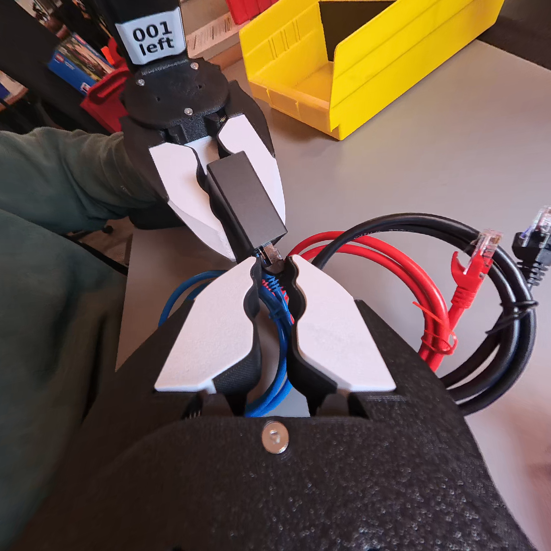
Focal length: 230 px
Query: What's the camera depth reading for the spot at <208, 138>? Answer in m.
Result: 0.179 m.
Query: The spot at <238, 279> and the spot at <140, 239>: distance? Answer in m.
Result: 0.314 m.
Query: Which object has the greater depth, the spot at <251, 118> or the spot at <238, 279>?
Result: The spot at <251, 118>.
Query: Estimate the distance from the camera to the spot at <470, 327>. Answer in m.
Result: 0.170 m.
